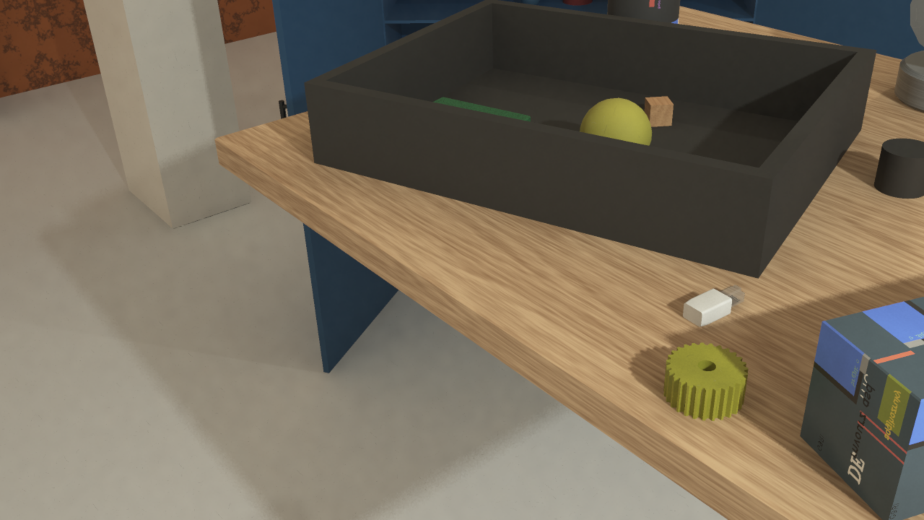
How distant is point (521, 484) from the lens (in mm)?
1728

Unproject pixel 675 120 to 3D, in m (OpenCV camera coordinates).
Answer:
(0.202, -0.132, 0.877)

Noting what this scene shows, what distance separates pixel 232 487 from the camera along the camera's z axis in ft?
5.737

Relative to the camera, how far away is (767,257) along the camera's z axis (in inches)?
25.32

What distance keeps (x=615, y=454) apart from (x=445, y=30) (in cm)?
109.7

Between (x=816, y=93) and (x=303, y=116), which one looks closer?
(x=816, y=93)

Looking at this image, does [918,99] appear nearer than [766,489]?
No

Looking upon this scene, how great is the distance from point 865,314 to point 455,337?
1705mm

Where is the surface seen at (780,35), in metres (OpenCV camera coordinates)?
(0.379, -0.268, 1.102)

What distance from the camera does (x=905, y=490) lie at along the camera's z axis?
0.431 meters

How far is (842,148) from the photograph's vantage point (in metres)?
0.790

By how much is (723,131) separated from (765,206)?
258 mm

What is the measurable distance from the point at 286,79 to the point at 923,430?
4.765 ft

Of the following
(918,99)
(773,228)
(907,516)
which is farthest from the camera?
(918,99)

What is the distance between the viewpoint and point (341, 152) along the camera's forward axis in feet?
2.636

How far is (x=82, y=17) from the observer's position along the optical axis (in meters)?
3.770

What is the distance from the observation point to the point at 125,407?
1966 millimetres
